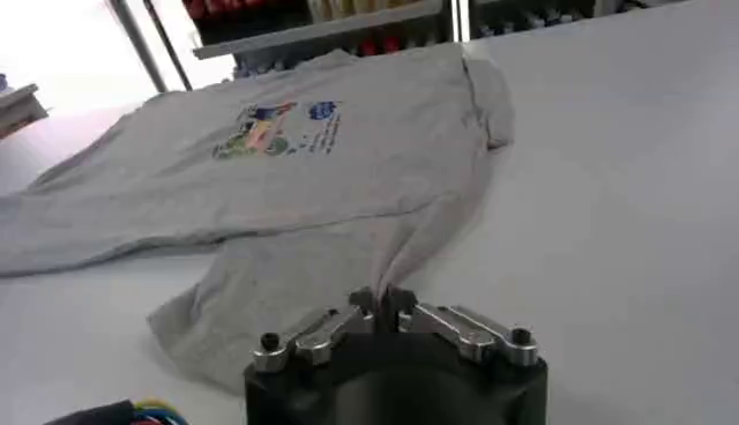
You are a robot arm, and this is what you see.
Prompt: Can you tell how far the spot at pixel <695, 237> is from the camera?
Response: approximately 0.2 m

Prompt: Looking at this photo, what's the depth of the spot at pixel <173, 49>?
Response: approximately 1.3 m

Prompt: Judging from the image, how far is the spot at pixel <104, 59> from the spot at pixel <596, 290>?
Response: approximately 2.7 m

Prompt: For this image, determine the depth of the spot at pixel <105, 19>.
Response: approximately 2.0 m

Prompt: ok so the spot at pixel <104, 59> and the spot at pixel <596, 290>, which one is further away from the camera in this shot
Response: the spot at pixel <104, 59>

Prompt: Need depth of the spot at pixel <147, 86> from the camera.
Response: approximately 2.2 m

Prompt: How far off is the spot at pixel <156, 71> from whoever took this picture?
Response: approximately 2.1 m

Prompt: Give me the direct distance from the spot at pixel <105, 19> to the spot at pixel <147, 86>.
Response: approximately 0.4 m

